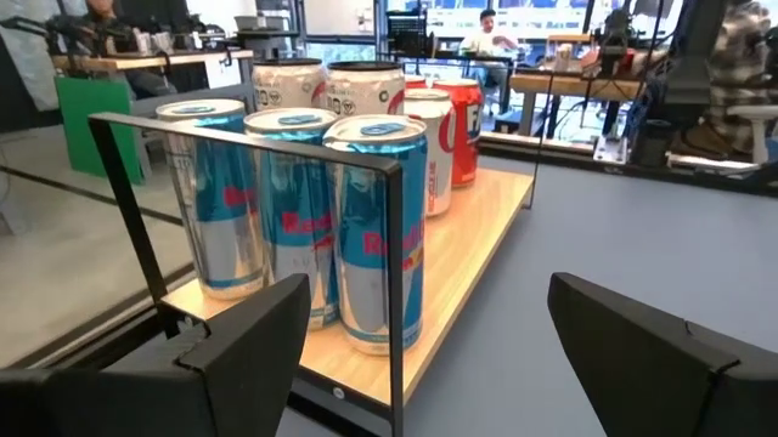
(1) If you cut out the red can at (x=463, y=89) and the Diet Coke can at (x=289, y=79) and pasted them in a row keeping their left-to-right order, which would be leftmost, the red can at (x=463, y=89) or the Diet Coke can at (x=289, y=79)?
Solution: the Diet Coke can
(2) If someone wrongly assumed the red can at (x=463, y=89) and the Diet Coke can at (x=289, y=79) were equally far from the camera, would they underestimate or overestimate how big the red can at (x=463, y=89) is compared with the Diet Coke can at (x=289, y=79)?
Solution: underestimate
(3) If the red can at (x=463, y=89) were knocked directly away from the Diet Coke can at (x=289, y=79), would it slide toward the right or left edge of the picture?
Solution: right
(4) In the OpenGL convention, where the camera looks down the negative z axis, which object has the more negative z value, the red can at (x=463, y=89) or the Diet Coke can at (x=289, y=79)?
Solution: the red can
